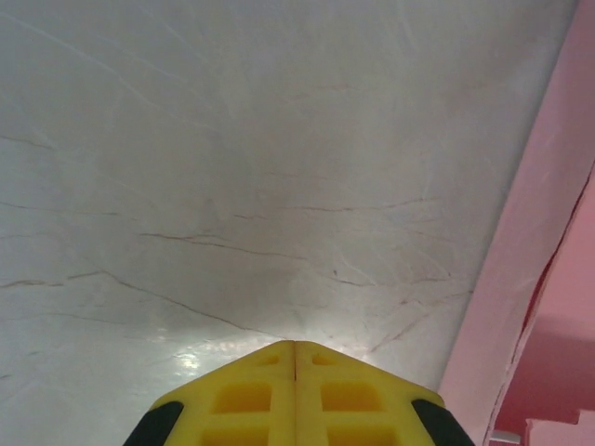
**I'd like the distance from the camera to the box wall at pixel (x=535, y=279).**
11.9 centimeters

**So how far away from us is the point at (x=539, y=246) in this picture?**
11.6 centimeters

**From where this photo was taken, how far away is the point at (x=572, y=196)?**
11.4 centimeters

**Not the pixel distance, the real one: how far is the box wall at pixel (x=535, y=279) from the point at (x=172, y=242)?**
11.6 centimeters

